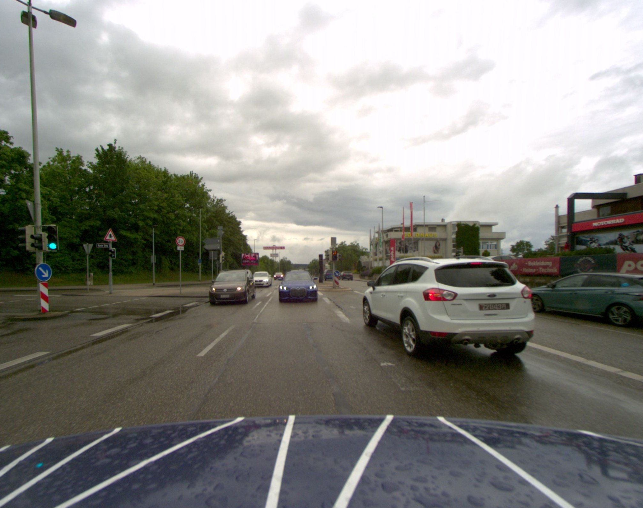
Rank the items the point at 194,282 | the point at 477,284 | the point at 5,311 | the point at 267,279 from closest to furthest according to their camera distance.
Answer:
the point at 477,284
the point at 5,311
the point at 267,279
the point at 194,282

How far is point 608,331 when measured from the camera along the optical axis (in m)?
8.22

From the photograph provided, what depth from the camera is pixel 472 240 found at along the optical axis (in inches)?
2720

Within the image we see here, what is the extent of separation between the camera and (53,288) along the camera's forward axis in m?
20.8

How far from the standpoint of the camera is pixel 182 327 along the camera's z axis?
8.09 m

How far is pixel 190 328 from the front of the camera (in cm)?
792

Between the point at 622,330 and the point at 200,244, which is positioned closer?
the point at 622,330

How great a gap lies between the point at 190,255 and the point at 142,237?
14.0 m

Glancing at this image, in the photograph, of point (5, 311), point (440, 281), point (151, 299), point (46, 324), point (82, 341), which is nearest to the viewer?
point (440, 281)

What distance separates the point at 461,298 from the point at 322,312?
6.79 meters

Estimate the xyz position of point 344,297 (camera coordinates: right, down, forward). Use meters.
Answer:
(1.20, 2.49, 16.61)

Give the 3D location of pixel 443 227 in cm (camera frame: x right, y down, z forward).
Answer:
(2812, -600, 7217)

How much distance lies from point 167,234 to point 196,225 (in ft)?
17.9

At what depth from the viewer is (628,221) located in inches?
1120

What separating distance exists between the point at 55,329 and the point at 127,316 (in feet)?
8.14

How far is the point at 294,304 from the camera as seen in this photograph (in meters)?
13.4

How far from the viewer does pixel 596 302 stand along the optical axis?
8941 millimetres

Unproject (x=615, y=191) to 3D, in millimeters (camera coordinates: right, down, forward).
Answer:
(31436, -6554, 35360)

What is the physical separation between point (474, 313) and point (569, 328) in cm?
621

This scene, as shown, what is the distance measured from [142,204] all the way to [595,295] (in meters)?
37.5

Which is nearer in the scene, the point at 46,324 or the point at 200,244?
the point at 46,324

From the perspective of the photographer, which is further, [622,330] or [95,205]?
[95,205]

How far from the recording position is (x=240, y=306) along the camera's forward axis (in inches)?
492
